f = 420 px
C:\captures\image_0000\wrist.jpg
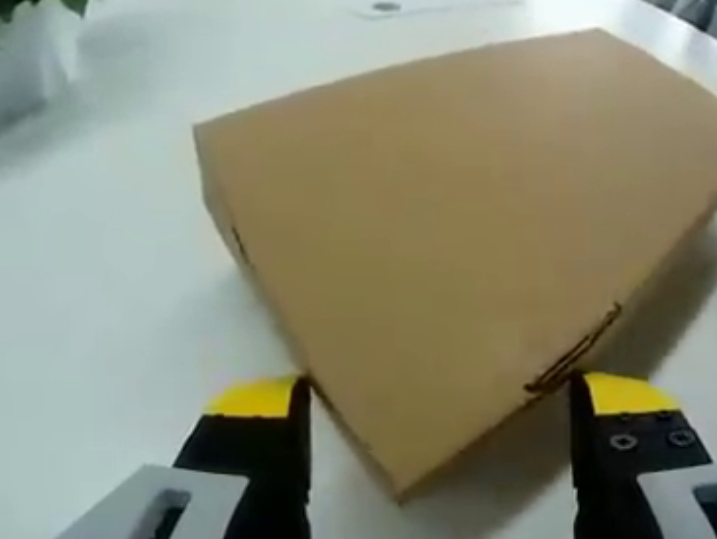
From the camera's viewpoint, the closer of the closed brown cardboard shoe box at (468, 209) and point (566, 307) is point (566, 307).
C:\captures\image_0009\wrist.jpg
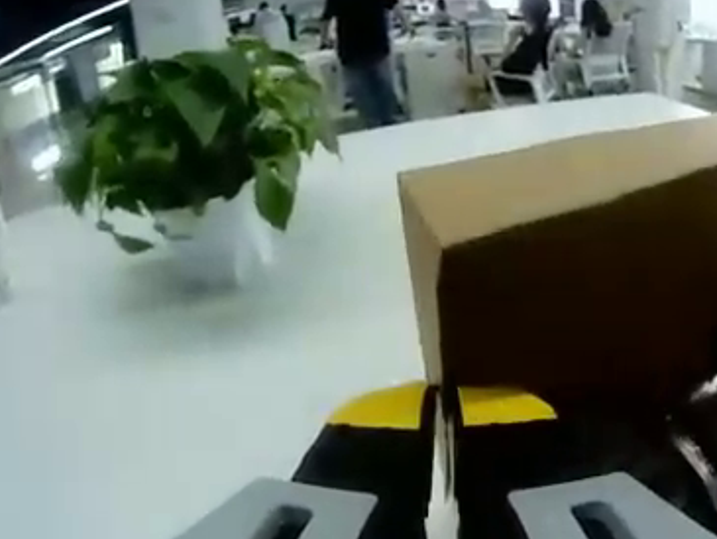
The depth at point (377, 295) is 461 mm.
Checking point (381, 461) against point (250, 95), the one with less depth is point (381, 461).
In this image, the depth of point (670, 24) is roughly 2439 mm.
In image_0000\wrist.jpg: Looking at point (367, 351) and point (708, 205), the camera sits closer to point (367, 351).
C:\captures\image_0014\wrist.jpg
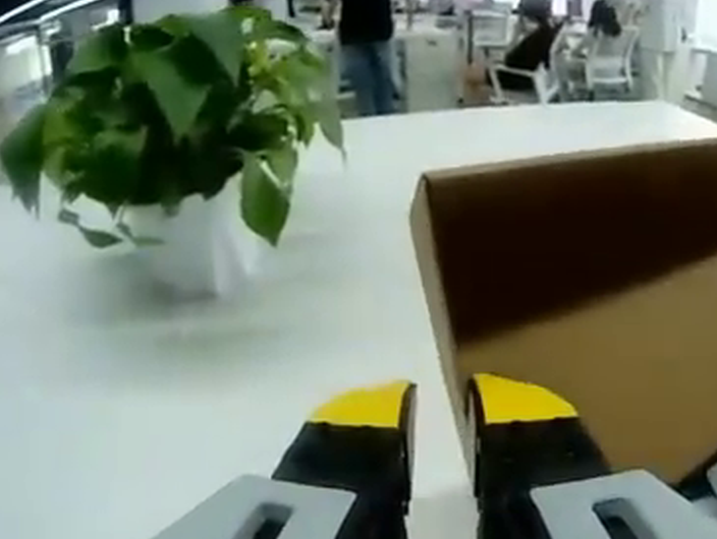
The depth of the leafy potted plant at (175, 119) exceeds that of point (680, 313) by 89 mm.
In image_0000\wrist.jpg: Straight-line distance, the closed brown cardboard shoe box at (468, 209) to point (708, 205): 108 mm.
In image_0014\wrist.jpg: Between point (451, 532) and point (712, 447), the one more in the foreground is point (712, 447).
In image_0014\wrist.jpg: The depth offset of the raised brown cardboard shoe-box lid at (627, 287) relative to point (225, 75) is -115 mm.
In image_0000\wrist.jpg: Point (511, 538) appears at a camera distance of 141 mm.
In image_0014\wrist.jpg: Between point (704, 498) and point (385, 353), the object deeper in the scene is point (385, 353).
